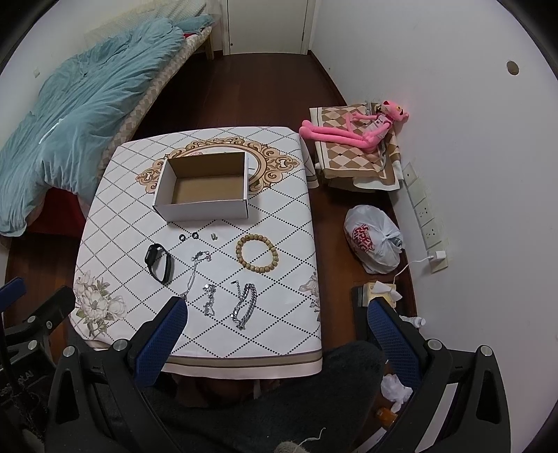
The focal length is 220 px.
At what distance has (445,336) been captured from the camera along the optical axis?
529 mm

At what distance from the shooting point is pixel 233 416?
0.286 meters

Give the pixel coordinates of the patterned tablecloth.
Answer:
(115,223)

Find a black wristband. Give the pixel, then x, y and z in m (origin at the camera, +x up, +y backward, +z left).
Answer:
(159, 262), at (-0.052, -0.381, 0.235)

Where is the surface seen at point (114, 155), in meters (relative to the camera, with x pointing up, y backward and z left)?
(0.253, -0.489, 0.504)

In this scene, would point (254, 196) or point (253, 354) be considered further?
point (254, 196)

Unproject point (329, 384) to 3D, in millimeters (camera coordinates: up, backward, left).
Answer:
(-269, -315, -94)

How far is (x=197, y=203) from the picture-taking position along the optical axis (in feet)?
1.175

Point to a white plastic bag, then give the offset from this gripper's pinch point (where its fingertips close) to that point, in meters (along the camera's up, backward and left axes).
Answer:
[375, 240], offset (0.025, -0.590, -0.351)

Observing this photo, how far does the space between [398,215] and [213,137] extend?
31.94 inches

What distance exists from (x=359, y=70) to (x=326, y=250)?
1.106 m

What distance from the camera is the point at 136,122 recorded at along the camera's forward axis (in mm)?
613

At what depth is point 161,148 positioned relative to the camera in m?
0.499

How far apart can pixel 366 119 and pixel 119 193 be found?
3.325 ft

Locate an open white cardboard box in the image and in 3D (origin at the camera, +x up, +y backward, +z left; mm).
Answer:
[202, 209], at (50, -383, 140)

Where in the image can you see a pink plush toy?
(359, 130)

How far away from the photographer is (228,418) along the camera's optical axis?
0.281 meters

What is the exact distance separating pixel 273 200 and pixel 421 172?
62.2cm

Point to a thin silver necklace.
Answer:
[195, 270]

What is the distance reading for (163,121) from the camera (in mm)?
1187

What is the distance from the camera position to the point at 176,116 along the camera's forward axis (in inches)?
47.66

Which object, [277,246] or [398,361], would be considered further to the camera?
[277,246]

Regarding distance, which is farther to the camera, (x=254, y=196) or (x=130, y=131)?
(x=130, y=131)
